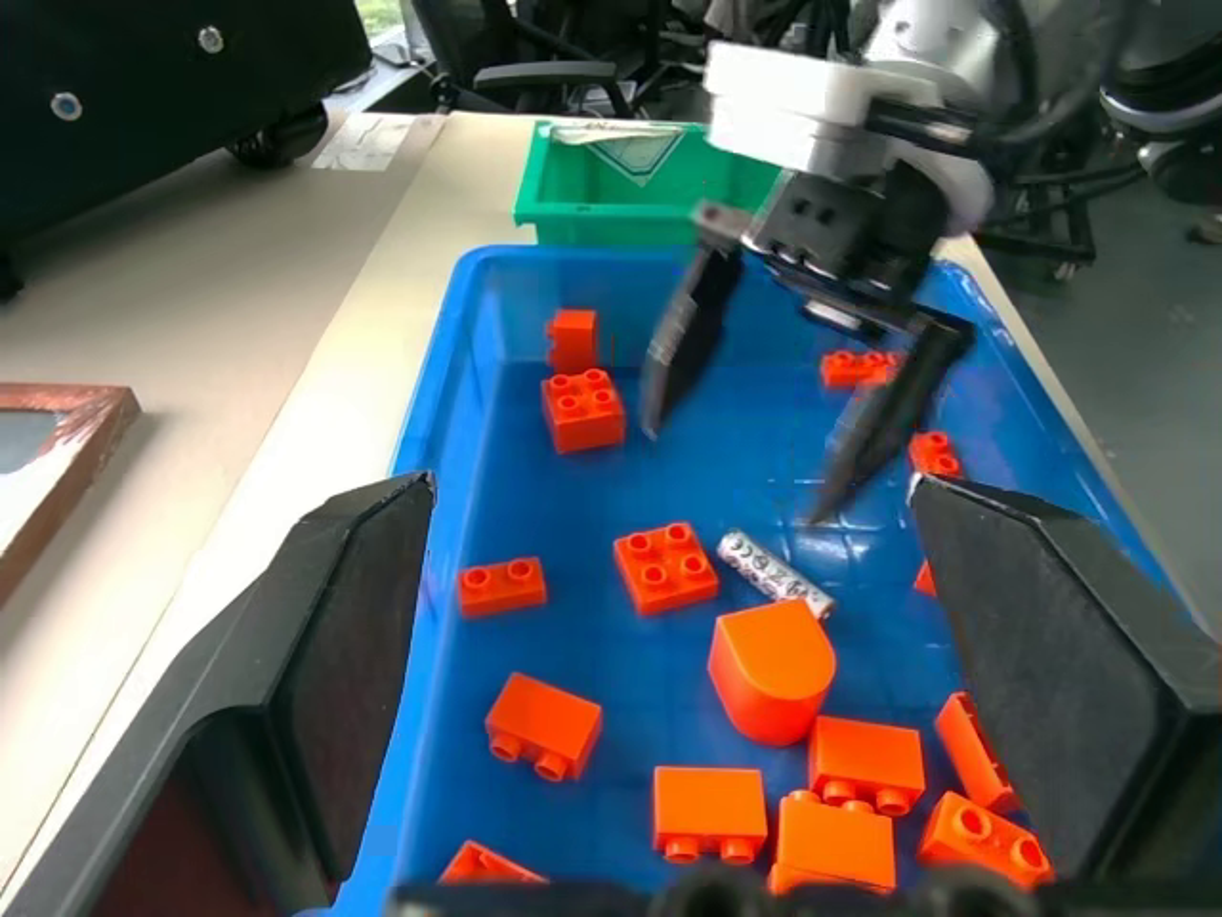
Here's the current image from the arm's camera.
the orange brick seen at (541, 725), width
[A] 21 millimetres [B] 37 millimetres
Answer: A
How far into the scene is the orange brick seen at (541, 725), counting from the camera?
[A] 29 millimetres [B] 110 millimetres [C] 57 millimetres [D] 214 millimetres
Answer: D
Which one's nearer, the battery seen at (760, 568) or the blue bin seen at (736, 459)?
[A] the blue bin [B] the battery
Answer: B
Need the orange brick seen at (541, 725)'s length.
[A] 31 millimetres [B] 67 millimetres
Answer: A
